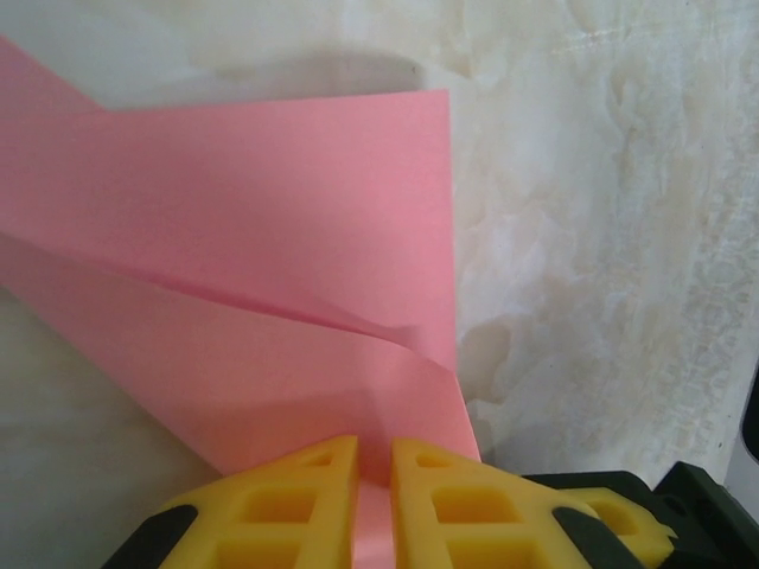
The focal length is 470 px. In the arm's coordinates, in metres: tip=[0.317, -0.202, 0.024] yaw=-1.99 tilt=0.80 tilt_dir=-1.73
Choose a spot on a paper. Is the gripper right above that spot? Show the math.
Paper: at (246, 260)
Spot straight below the gripper: (356, 446)
Error right in the picture ≈ -0.019 m
Error up in the picture ≈ 0.042 m
Picture right, in the arm's axes = (cos(yaw), sin(yaw)) = (cos(-1.99), sin(-1.99)) = (-0.407, -0.913)
Picture up, in the arm's axes = (-sin(yaw), cos(yaw)) = (0.913, -0.407)
Move = error right × picture right + error up × picture up = -0.019 × (-0.407, -0.913) + 0.042 × (0.913, -0.407) = (0.046, 0.000) m
Target = tip + move = (0.317, -0.202) + (0.046, 0.000) = (0.363, -0.202) m
Length of the move = √(0.046² + 0.000²) = 0.046 m
Lined up (within 0.02 m)? 0.046 ≥ 0.02, so no
